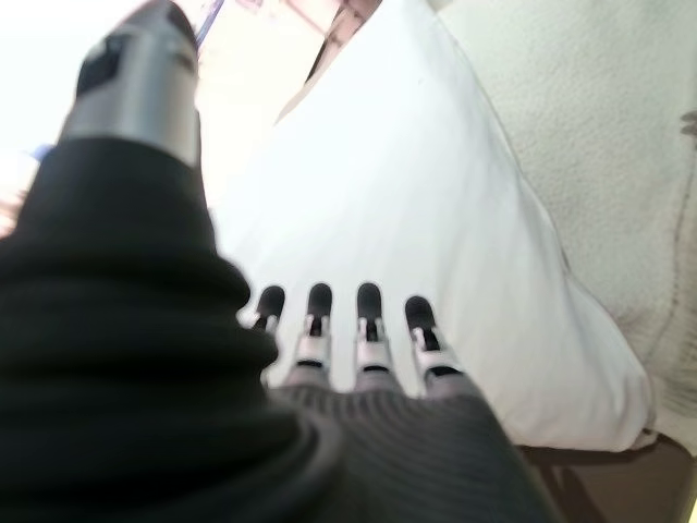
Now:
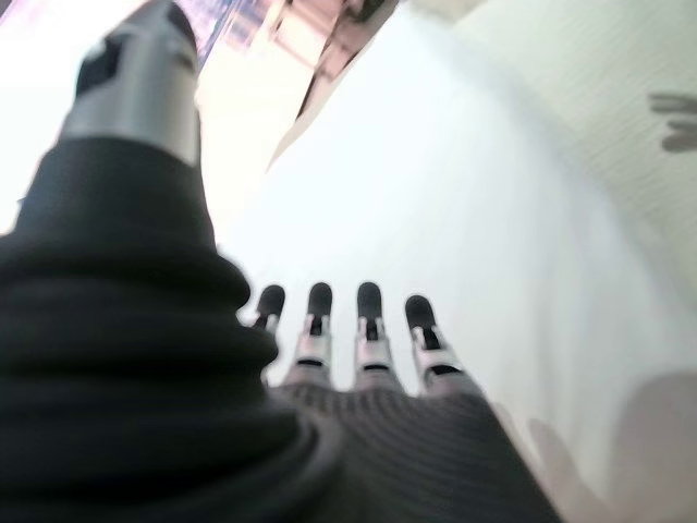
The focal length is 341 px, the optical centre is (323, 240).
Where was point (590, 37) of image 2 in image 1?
[545, 38]
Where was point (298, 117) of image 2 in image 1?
[307, 80]
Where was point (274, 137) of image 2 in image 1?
[281, 105]
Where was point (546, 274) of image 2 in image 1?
[465, 244]
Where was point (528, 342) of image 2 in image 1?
[442, 296]
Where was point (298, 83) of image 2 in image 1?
[308, 49]
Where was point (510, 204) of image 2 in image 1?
[450, 185]
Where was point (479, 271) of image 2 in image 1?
[418, 240]
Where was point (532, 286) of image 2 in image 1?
[453, 253]
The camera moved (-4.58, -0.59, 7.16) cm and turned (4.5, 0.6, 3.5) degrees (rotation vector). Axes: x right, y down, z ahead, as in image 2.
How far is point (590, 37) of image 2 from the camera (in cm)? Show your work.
Same point in image 1: (545, 38)
Lens distortion: too large to triangulate
Depth by eye ≈ 43.2 cm
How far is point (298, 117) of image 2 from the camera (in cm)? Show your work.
Same point in image 1: (307, 80)
Lens distortion: small
With the camera's turn undone = (307, 80) rotated by (-4.5, -0.6, -3.5) degrees = (295, 113)
Disparity in y = 113 - 117 = -4 px, too small to triangulate
Depth by eye ≈ 390.5 cm
